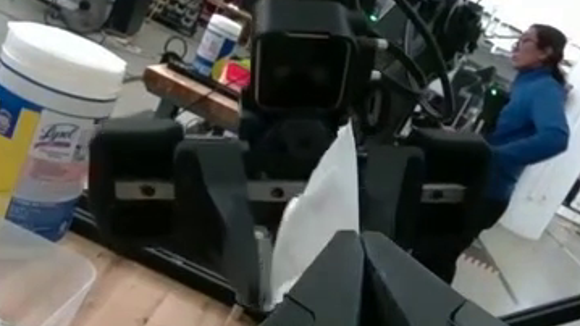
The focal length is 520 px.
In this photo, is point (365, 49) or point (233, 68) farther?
point (233, 68)

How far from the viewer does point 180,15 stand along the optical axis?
519.3 centimetres

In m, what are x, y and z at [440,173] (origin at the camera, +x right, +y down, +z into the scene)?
(0.074, 0.005, 0.255)

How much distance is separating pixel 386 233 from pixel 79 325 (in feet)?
1.221

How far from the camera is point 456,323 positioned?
0.218 ft

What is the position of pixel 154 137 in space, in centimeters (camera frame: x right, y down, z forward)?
(-5.9, -1.1, 23.3)

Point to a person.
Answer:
(533, 121)

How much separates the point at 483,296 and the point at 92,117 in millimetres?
3361

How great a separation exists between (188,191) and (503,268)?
4.243 m

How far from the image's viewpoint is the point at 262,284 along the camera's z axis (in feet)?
0.570

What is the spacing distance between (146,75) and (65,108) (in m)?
1.212

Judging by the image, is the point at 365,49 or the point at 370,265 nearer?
the point at 370,265

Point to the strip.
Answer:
(323, 228)

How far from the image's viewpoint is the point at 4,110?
470 millimetres

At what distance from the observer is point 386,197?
0.220 metres

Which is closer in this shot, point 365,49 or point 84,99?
point 365,49

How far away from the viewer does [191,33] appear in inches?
206.42

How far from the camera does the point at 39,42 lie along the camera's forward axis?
1.541 feet

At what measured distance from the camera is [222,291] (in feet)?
1.993
